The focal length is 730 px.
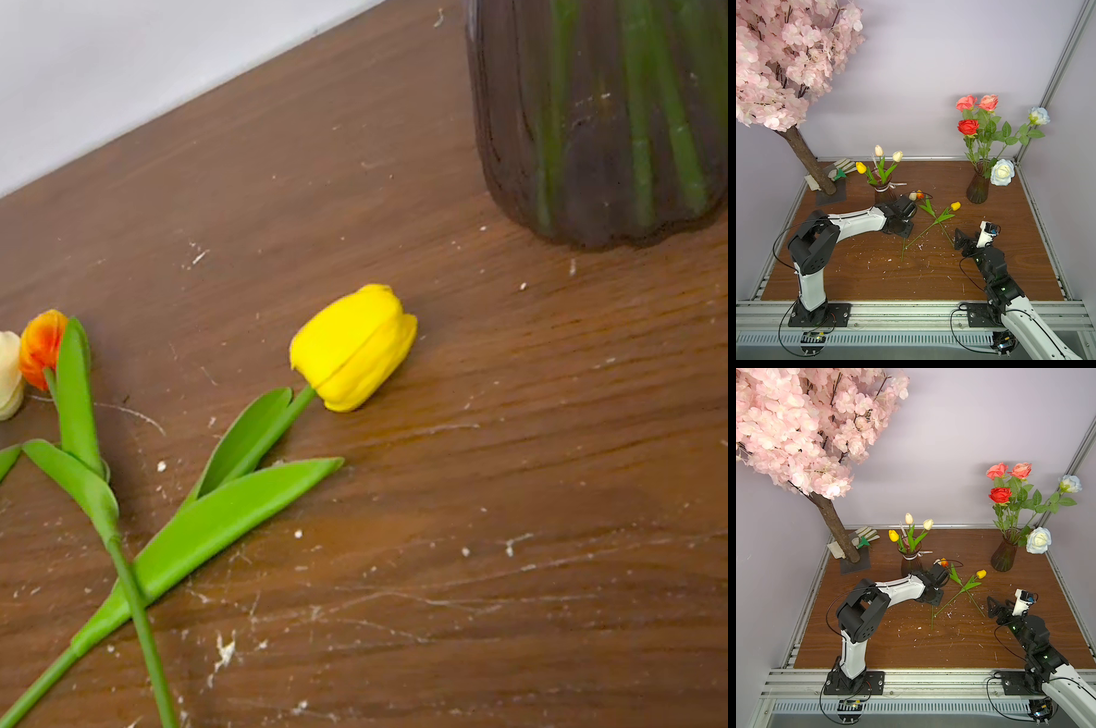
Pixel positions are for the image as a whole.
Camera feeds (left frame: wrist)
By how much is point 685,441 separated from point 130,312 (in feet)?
0.886

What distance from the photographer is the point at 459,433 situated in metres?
0.263

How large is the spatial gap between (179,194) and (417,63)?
0.516 feet

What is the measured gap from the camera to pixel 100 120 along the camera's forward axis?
22.72 inches

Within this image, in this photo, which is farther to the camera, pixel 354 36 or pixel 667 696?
pixel 354 36

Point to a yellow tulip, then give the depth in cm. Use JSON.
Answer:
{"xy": [349, 345], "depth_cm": 26.3}

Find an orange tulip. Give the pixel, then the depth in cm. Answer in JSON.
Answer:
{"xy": [44, 340], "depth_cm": 35.0}

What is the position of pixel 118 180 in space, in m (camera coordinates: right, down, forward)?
(-0.179, -0.125, 0.510)

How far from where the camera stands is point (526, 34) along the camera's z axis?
0.822 feet

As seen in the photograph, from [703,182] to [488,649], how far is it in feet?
0.513

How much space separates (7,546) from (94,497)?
0.062m

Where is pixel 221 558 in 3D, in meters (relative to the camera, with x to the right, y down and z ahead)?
(-0.053, 0.066, 0.261)

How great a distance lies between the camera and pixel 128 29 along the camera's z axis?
53.1 centimetres

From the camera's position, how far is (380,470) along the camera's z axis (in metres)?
0.264

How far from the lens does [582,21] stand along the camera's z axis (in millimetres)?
239

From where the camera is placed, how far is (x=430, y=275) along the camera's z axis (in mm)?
320

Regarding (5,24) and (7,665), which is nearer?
(7,665)

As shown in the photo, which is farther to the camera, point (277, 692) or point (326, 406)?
point (326, 406)

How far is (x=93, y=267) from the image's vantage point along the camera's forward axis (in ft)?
1.451
